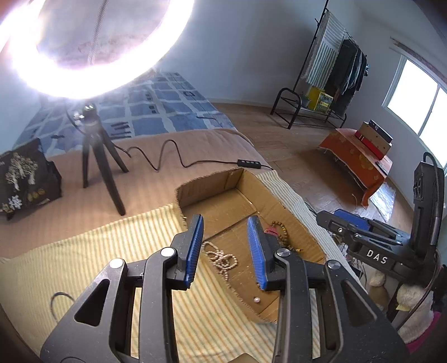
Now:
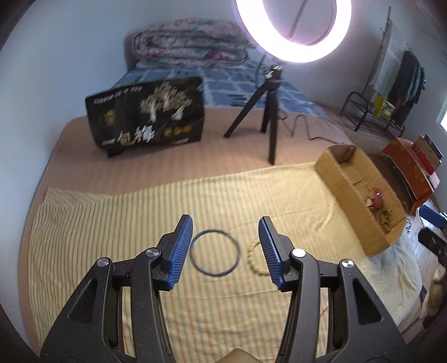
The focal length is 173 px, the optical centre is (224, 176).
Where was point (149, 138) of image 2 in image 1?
[19, 206]
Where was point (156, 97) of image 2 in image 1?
[13, 167]
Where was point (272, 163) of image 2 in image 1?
[122, 214]
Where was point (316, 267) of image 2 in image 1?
on the gripper
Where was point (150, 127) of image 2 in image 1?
[16, 197]
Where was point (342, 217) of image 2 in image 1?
[205, 277]
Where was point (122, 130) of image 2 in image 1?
[3, 201]
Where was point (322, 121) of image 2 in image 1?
[217, 135]
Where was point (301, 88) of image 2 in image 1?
[225, 92]
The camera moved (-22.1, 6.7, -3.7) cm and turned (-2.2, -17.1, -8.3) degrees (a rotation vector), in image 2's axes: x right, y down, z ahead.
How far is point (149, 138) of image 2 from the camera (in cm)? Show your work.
Match in image 1: (19, 206)
Lens distortion: too large to triangulate
Depth by eye ≈ 30.0 cm
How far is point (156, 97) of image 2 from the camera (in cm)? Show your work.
Match in image 1: (13, 167)
Lens distortion: too large to triangulate
Depth by eye ≈ 27.6 cm
